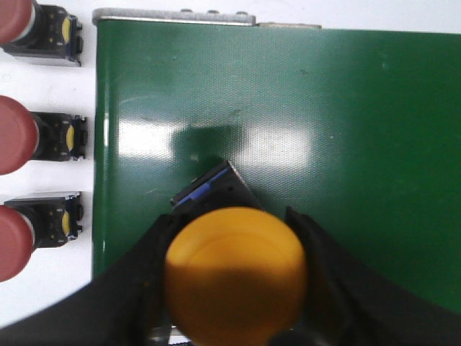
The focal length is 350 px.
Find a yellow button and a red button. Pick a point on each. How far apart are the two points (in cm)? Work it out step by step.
Yellow button: at (235, 266), depth ≈ 9.3 cm
Red button: at (18, 126), depth ≈ 16.6 cm
Difference across the image ≈ 10.9 cm
Depth difference = 16.6 - 9.3 = 7.3 cm
Distance = sqrt(difference across the image^2 + depth difference^2) = sqrt(10.9^2 + 7.3^2) = 13.1 cm
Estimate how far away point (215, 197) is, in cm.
13.6
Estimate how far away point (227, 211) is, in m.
0.10
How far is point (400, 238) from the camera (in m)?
0.18
